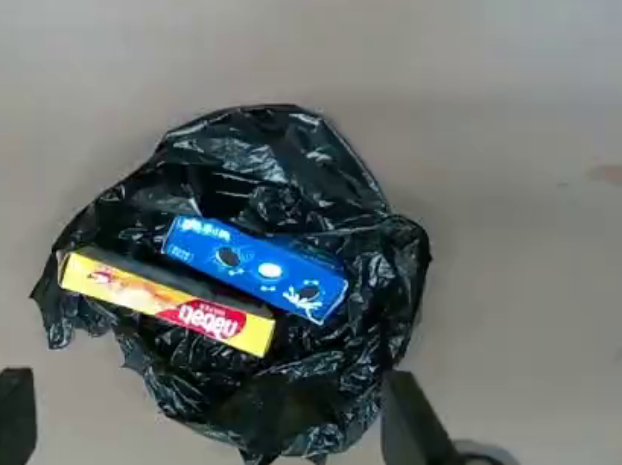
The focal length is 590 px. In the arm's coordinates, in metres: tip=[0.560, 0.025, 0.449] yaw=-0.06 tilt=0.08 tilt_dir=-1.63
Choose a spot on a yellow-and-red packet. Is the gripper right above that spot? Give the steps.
Yellow-and-red packet: pixel (169, 301)
Going straight down, the gripper lands at: (240, 161)
Error right in the picture ≈ -0.064 m
Error up in the picture ≈ -0.128 m
Picture right, in the arm's axes = (cos(yaw), sin(yaw)) = (cos(-0.06), sin(-0.06)) = (0.998, -0.060)
Picture up, in the arm's axes = (-sin(yaw), cos(yaw)) = (0.060, 0.998)
Move = error right × picture right + error up × picture up = -0.064 × (0.998, -0.060) + (-0.128) × (0.060, 0.998) = (-0.072, -0.124) m
Target = tip + move = (0.560, 0.025) + (-0.072, -0.124) = (0.488, -0.099) m
Distance to move = √((-0.072)² + (-0.124)²) = 0.143 m
Lined up (within 0.02 m)? 0.143 ≥ 0.02, so no
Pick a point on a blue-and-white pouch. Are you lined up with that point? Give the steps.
Blue-and-white pouch: pixel (256, 269)
Going straight down, the gripper lands at: (240, 161)
Error right in the picture ≈ 0.015 m
Error up in the picture ≈ -0.109 m
Picture right, in the arm's axes = (cos(yaw), sin(yaw)) = (cos(-0.06), sin(-0.06)) = (0.998, -0.060)
Picture up, in the arm's axes = (-sin(yaw), cos(yaw)) = (0.060, 0.998)
Move = error right × picture right + error up × picture up = 0.015 × (0.998, -0.060) + (-0.109) × (0.060, 0.998) = (0.008, -0.110) m
Target = tip + move = (0.560, 0.025) + (0.008, -0.110) = (0.568, -0.085) m
Distance to move = √(0.008² + (-0.110)²) = 0.110 m
Lined up (within 0.02 m)? 0.110 ≥ 0.02, so no
